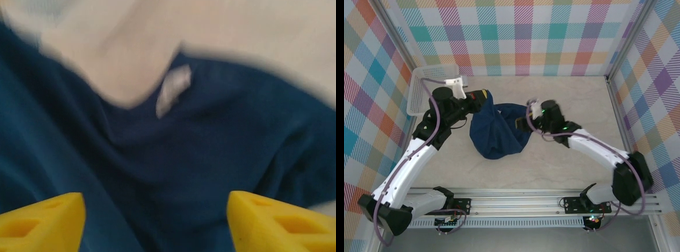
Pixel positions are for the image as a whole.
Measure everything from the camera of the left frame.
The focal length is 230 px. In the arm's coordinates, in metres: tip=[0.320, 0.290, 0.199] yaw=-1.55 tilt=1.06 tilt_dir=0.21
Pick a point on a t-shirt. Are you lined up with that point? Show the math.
T-shirt: at (212, 146)
Where the gripper would land if lowered vertically: (209, 240)
Offset right in the image ~ 0.018 m
Offset up in the image ~ 0.106 m
Image right, in the arm's axes = (cos(yaw), sin(yaw)) = (cos(-1.55), sin(-1.55)) = (0.021, -1.000)
Image up, in the arm's axes = (-sin(yaw), cos(yaw)) = (1.000, 0.021)
Move = offset right * image right + offset up * image up = 0.018 * (0.021, -1.000) + 0.106 * (1.000, 0.021) = (0.106, -0.016) m
New position = tip + move = (0.320, 0.290) + (0.106, -0.016) = (0.426, 0.274) m
Length of the move = sqrt(0.106**2 + (-0.016)**2) = 0.107 m
Lined up (within 0.02 m)? 0.107 >= 0.02, so no
